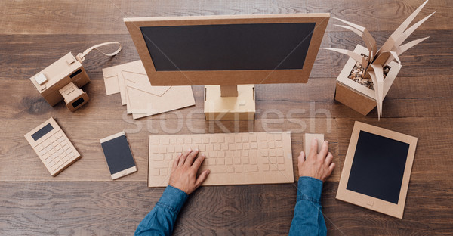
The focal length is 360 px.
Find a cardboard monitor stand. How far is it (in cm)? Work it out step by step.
Location: (228, 54)
Opposite edges: (140, 56), (317, 53)
Size in the image = √((317 − 140)² + (56 − 53)²) = 177 px
Real size ≈ 40.7 cm
Depth = focal length × real size ÷ size in the image = 360 × 40.7 ÷ 177 = 82.8 cm
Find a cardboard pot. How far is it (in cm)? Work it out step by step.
Location: (360, 91)
Opposite edges: (340, 102), (393, 61)
Size in the image = √((393 − 340)² + (102 − 61)²) = 67 px
Real size ≈ 18.8 cm
Depth = focal length × real size ÷ size in the image = 360 × 18.8 ÷ 67 = 101.0 cm
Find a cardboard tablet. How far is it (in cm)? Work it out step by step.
Location: (377, 169)
Opposite edges: (374, 209), (380, 128)
Size in the image = √((380 − 374)² + (209 − 128)²) = 81 px
Real size ≈ 23.1 cm
Depth = focal length × real size ÷ size in the image = 360 × 23.1 ÷ 81 = 102.7 cm
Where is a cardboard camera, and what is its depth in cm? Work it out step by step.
Location: (67, 79)
Opposite edges: (43, 97), (117, 41)
Size in the image = √((117 − 43)² + (97 − 41)²) = 93 px
Real size ≈ 27.2 cm
Depth = focal length × real size ÷ size in the image = 360 × 27.2 ÷ 93 = 105.3 cm
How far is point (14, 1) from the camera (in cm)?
123.0
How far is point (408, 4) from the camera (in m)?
1.19
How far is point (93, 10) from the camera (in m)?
1.21
